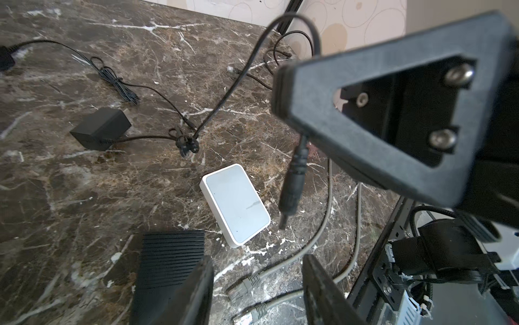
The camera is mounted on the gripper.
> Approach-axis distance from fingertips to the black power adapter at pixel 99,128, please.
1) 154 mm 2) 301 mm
1
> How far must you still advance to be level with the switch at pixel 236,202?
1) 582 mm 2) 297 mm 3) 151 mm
3
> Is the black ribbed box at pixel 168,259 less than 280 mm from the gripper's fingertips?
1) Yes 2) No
1
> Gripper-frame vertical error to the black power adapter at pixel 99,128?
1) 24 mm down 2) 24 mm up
2
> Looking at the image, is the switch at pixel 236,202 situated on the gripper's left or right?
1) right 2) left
2
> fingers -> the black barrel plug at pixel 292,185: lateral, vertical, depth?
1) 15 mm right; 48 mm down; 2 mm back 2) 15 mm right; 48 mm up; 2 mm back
2
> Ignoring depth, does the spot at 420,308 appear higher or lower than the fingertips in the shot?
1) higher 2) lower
2
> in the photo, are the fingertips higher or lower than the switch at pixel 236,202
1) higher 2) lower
2
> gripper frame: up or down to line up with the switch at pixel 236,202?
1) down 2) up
1
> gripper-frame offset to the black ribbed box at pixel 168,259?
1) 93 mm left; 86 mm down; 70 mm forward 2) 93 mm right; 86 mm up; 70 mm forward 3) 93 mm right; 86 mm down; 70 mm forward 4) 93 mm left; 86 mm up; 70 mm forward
1
